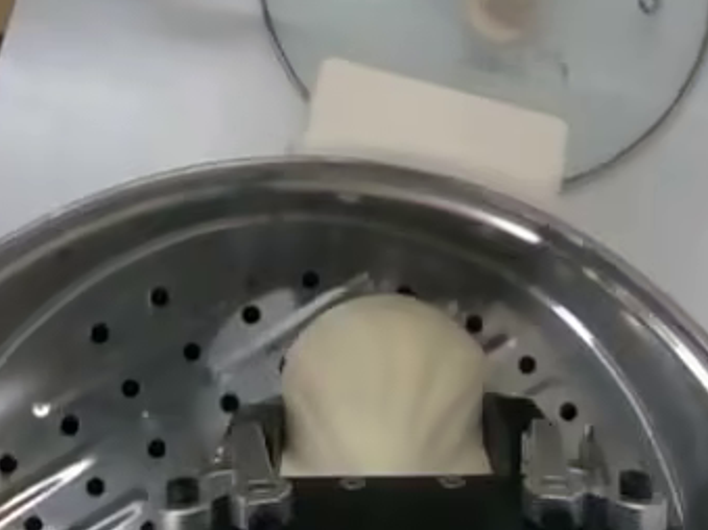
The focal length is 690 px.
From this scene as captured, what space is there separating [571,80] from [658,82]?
5.3 centimetres

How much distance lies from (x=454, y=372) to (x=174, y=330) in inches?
3.93

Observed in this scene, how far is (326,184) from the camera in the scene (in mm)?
196

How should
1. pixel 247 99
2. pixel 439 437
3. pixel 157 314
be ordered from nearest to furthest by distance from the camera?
pixel 439 437 < pixel 157 314 < pixel 247 99

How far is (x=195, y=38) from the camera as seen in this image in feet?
1.33

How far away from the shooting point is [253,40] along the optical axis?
0.41m

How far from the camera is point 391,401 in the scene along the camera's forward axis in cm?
22.2

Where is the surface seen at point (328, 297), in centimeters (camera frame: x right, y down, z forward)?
(-1.0, 1.2, 26.6)

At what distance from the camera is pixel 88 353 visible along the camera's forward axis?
0.24m

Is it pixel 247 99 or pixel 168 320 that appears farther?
pixel 247 99

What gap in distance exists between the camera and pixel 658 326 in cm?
22.7

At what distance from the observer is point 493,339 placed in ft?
0.87

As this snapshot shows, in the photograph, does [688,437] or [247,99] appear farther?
[247,99]

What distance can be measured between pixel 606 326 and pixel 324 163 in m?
0.12

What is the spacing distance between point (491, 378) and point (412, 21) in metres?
0.24

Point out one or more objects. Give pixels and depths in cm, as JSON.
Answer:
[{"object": "baozi", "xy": [381, 384], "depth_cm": 22.4}]

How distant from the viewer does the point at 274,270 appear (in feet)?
0.86

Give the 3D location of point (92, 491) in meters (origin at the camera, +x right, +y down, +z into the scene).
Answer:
(-0.092, 0.080, 0.243)
